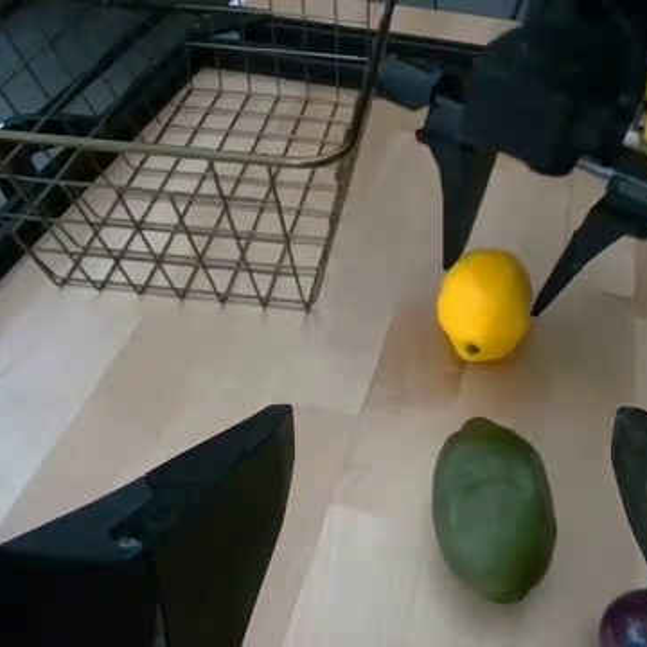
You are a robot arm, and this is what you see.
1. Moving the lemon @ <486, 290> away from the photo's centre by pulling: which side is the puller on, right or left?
right
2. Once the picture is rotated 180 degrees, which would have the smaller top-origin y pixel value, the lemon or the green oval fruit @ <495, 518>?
the green oval fruit
